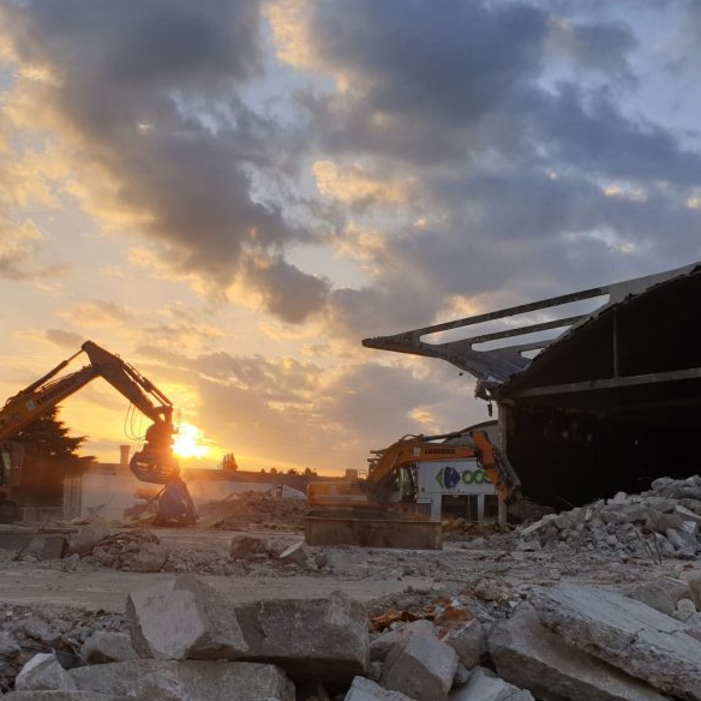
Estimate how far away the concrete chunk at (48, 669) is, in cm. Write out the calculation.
Opposite edges: (13, 683), (75, 683)
Actual size ~ 27.5 cm
Apparent size = 75 - 13 = 62 px
Focal length ~ 830 px
Distance = focal length * actual size / apparent size = 830 * 27.5 / 62 = 368.1 cm
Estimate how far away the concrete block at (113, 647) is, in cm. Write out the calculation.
Opposite edges: (80, 654), (135, 650)
Actual size ~ 27.4 cm
Apparent size = sqrt((135 - 80)**2 + (654 - 650)**2) = 55 px
Distance = focal length * actual size / apparent size = 830 * 27.4 / 55 = 413.5 cm
